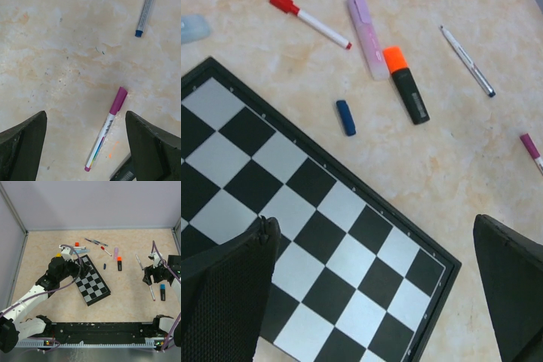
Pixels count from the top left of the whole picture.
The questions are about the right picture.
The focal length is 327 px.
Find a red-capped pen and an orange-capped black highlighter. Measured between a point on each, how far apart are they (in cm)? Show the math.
Red-capped pen: pixel (310, 21), depth ≈ 38.5 cm
Orange-capped black highlighter: pixel (405, 74), depth ≈ 41.5 cm
Gap across the image ≈ 12.7 cm
Depth gap = 41.5 - 38.5 = 3.0 cm
Straight-line distance = √(gap across the image² + depth gap²) = √(12.7² + 3.0²) = 13.0 cm
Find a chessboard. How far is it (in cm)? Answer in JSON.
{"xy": [242, 196], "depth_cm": 26.8}
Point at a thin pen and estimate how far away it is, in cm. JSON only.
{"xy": [467, 61], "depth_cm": 49.5}
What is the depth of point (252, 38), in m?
0.35
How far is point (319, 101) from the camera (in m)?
0.37
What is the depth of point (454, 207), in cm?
41.1
